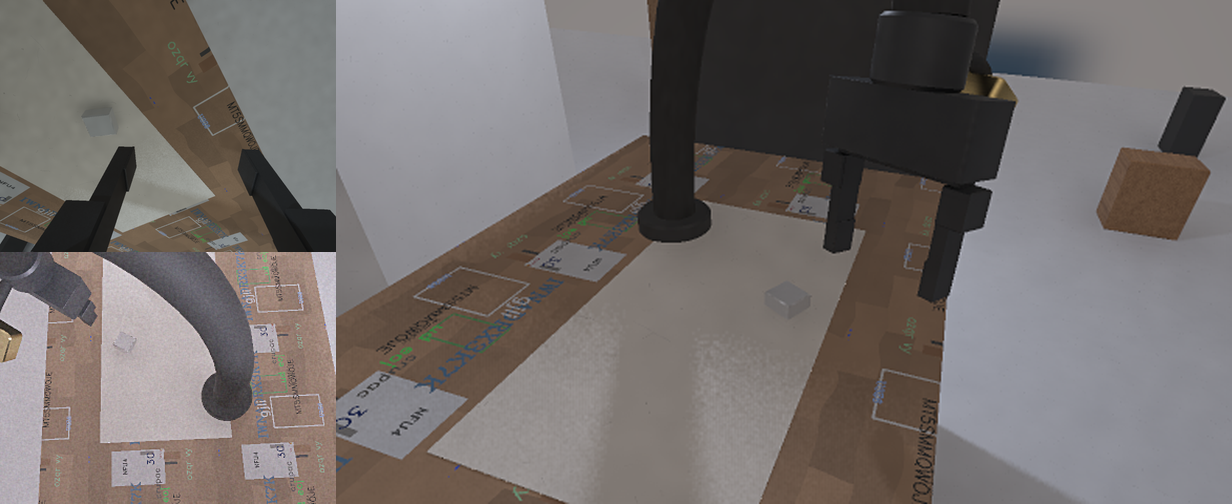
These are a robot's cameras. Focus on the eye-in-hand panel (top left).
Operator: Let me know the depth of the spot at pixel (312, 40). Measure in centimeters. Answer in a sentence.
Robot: From where the picture was taken, the spot at pixel (312, 40) is about 79.5 centimeters away.
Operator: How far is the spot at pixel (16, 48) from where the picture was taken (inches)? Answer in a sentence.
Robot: The camera is separated from the spot at pixel (16, 48) by 7.0 inches.
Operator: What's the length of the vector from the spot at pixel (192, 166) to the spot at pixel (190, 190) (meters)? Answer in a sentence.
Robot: In the real scene, the spot at pixel (192, 166) and the spot at pixel (190, 190) are separated by 0.063 meters, point to point.
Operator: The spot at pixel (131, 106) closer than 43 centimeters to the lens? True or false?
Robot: true
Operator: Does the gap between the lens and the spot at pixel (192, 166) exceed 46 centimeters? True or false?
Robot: false
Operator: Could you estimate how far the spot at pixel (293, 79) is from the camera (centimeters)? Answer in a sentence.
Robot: In this image, the depth of the spot at pixel (293, 79) is roughly 89.9 centimeters.
